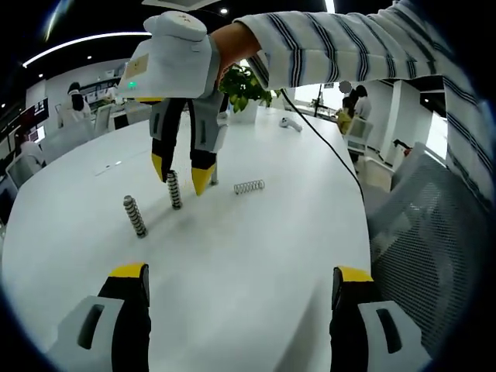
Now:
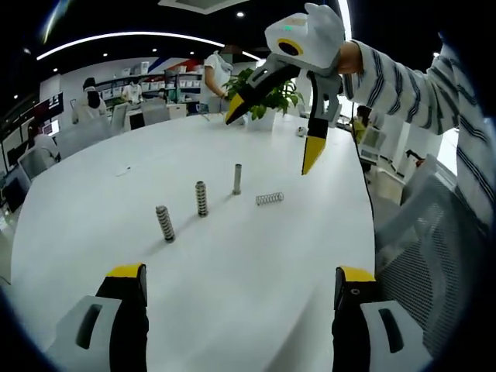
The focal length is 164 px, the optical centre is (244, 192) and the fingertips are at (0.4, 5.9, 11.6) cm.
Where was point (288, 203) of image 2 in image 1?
[270, 191]
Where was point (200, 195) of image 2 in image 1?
[172, 185]
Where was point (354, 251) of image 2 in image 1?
[347, 241]
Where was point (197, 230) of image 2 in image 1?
[172, 224]
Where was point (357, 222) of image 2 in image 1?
[348, 209]
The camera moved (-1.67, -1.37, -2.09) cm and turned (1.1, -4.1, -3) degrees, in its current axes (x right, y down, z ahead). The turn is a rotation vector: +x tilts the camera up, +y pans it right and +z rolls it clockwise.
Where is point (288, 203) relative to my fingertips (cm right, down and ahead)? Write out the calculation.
Same point in image 1: (270, 191)
Lens distortion: small
Corrected for the turn = (270, 191) rotated by (-1.1, 4.1, 3) degrees = (282, 196)
Shift in y = 196 - 203 = -7 px, too small to triangulate
Estimated depth ~ 30.1 cm
Right of the camera ~ 8.3 cm
Down from the camera ~ 2.0 cm
From the fingertips = (right, down, depth) - fingertips = (8.3, 2.0, 30.1) - (0.4, 5.9, 11.6) = (7.9, -3.9, 18.5) cm
Between the fingers? no
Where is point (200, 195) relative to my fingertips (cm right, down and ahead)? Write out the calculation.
Same point in image 1: (172, 185)
Lens distortion: too large to triangulate
Estimated depth ~ 23.1 cm
Right of the camera ~ -6.4 cm
Down from the camera ~ 0.4 cm
From the fingertips = (right, down, depth) - fingertips = (-6.4, 0.4, 23.1) - (0.4, 5.9, 11.6) = (-6.8, -5.5, 11.5) cm
Between the fingers? no
